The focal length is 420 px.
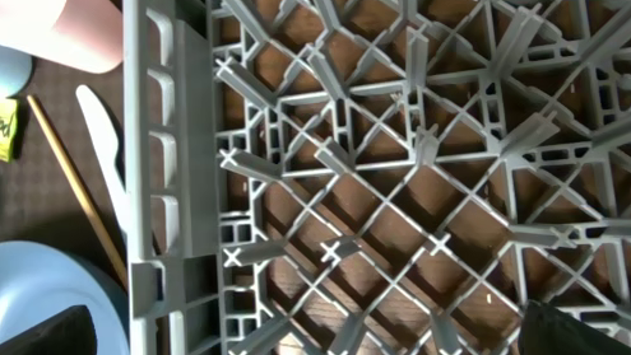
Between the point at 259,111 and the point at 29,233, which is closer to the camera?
the point at 259,111

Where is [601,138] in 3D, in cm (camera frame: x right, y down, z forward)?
(16.9, -2.3, 24.5)

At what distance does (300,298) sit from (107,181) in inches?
7.26

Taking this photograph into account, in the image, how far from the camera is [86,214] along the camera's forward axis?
0.339 meters

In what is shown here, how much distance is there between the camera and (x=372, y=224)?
28.8 centimetres

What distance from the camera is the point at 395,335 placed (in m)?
0.279

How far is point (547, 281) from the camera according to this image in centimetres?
26.0

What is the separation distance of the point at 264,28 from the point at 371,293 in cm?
20.3

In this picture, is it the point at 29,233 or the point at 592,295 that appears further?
the point at 29,233

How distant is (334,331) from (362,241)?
0.066 m

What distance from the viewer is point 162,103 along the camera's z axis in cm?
27.0

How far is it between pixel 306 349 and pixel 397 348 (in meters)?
0.062

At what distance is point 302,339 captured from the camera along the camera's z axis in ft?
0.936

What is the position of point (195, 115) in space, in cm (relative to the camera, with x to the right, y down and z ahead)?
(-8.4, -4.4, 29.1)

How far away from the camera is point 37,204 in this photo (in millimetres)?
355

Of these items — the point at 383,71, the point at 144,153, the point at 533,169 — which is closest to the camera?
the point at 144,153

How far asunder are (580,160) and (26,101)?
17.48 inches

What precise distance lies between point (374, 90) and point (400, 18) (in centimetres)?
5.3

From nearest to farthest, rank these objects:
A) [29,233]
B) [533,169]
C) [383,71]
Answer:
[533,169] → [383,71] → [29,233]

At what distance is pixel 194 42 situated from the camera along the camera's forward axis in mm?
298

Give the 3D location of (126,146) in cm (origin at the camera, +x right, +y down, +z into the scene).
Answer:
(-10.6, -1.7, 23.0)

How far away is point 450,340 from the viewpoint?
213mm
